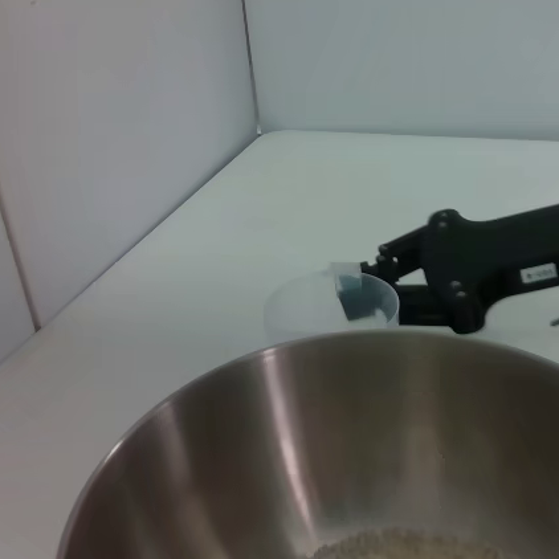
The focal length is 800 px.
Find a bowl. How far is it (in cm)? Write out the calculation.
Position in the image: (313, 443)
Endpoints: (394, 330), (394, 530)
Span in the image = 530 − 330 = 200 px
Actual span ≈ 9.3 cm
Depth = focal length × actual span / span in the image = 800 × 9.3 / 200 = 37.2 cm
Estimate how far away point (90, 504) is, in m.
0.287
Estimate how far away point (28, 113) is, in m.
0.530
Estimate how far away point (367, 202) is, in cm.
69.4
